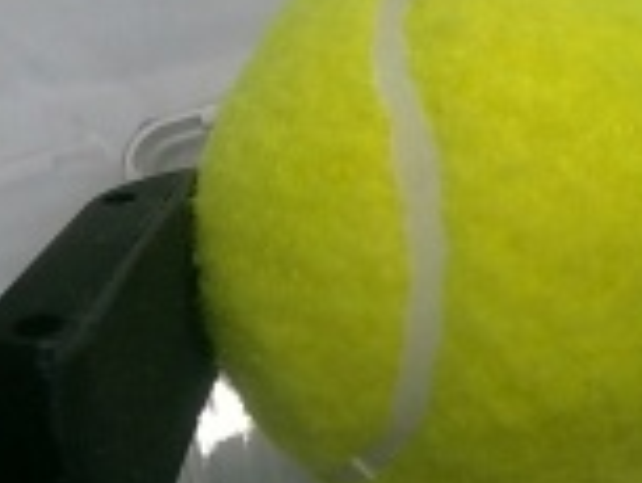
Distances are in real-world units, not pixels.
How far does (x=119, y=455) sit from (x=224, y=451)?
5.6 cm

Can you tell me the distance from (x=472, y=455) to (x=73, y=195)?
0.096 metres

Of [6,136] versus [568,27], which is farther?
[6,136]

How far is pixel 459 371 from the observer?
81 millimetres

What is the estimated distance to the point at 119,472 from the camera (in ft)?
0.274

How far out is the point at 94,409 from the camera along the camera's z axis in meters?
0.079

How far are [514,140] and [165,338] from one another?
4.1cm

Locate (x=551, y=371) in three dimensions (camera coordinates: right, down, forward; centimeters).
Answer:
(2.1, 1.2, 7.9)

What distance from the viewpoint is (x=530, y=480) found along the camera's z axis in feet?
0.276

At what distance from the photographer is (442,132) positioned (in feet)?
0.263

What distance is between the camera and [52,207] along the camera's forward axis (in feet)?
0.518

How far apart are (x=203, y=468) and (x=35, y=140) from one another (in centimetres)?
6.4

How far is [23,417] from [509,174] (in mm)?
45

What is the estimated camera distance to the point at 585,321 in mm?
78

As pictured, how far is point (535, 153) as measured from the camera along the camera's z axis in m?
0.078

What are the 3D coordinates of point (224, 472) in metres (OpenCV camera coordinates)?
(-0.014, 0.035, 0.137)

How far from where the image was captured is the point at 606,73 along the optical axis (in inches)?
3.13

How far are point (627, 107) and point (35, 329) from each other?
5.5 cm

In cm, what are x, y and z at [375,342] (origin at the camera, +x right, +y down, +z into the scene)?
(0.5, 0.9, 8.3)

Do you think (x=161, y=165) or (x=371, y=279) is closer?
(x=371, y=279)

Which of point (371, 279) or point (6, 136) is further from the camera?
point (6, 136)
